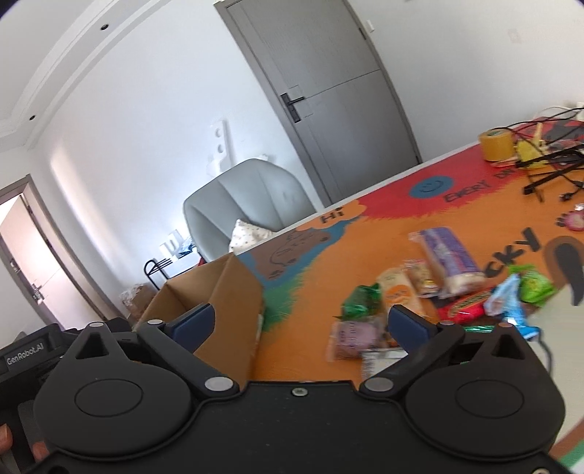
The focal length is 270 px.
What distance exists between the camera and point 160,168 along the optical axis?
194.7 centimetres

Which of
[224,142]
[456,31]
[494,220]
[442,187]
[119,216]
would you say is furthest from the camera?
[119,216]

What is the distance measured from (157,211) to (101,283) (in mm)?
1127

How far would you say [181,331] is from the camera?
0.334ft

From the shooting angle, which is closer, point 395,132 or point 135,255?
point 395,132

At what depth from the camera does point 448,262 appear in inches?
10.42

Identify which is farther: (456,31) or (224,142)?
(224,142)

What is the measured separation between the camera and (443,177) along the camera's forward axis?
498 mm

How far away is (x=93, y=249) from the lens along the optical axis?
2.27m

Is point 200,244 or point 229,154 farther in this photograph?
point 229,154

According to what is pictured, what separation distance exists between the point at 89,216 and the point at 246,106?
1.87 meters

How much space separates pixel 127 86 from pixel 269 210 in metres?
1.79

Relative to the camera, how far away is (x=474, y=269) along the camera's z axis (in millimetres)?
245

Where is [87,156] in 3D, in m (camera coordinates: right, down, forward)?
(-1.942, -0.773, 1.842)

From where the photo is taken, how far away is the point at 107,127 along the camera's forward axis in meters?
1.75

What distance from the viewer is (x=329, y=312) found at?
34.3 centimetres

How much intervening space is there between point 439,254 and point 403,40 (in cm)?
150.1

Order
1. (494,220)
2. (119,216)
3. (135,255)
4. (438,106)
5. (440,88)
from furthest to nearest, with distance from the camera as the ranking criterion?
(135,255), (119,216), (438,106), (440,88), (494,220)

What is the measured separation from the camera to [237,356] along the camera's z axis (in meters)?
0.28

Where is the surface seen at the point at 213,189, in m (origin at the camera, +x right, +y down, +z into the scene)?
(-0.340, -0.205, 1.031)

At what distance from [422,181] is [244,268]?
1.309 ft

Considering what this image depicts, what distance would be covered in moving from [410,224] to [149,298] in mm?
2607

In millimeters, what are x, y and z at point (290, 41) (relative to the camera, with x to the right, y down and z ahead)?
(-67, -1426, 1567)
